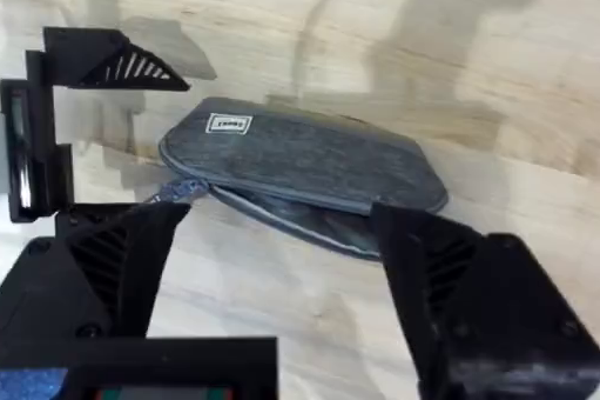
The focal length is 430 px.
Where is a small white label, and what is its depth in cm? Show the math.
Position in the image: (230, 124)
Opposite edges: (208, 122), (249, 125)
Size in pixels = sqrt((249 - 208)^2 + (125 - 122)^2) = 41 px
True size ≈ 3.6 cm
Distance from the camera = focal length * true size / size in pixels = 430 * 3.6 / 41 = 37.8 cm
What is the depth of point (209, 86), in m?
0.398
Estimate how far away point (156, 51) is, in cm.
39.9
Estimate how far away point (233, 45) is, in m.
0.382
